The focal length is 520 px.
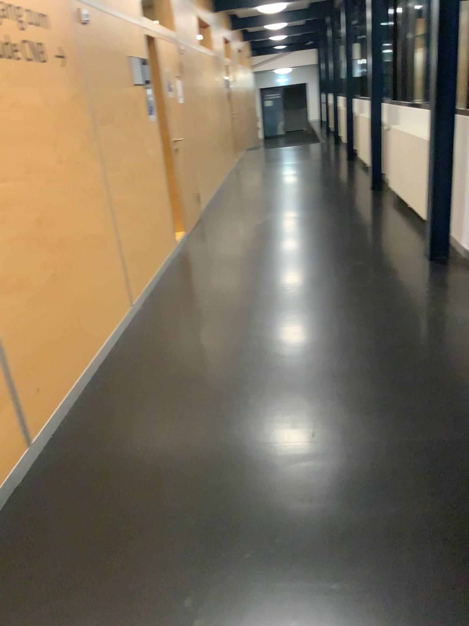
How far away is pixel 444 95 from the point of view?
3756 millimetres

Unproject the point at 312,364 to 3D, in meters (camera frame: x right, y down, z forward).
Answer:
(0.44, 0.32, 2.85)

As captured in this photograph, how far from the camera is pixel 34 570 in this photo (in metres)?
1.76

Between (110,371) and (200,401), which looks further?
(110,371)

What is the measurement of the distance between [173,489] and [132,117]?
10.2ft

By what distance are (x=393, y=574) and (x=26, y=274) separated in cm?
191

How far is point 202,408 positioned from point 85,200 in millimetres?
1455

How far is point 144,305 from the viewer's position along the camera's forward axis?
3.99 metres

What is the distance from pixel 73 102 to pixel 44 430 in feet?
6.07

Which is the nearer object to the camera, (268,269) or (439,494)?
(439,494)

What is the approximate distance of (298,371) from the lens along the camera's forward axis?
2.79 meters

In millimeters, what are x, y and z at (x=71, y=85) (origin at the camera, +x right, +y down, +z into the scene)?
(-936, -1268, 2980)

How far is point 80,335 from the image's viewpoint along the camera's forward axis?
2.93m

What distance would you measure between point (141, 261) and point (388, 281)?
1.95m

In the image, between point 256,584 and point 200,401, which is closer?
point 256,584

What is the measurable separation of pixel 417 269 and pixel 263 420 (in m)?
2.22

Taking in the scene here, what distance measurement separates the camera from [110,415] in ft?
8.53

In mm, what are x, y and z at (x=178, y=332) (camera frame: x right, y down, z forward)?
(-367, 176, 3445)

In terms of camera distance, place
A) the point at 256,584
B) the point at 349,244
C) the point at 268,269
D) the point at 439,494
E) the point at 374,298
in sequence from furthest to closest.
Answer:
the point at 349,244 > the point at 268,269 > the point at 374,298 > the point at 439,494 > the point at 256,584

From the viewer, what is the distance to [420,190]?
4.77 metres

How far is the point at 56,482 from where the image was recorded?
2170 millimetres

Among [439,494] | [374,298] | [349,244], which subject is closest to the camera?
[439,494]

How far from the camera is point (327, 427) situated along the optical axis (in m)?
2.31
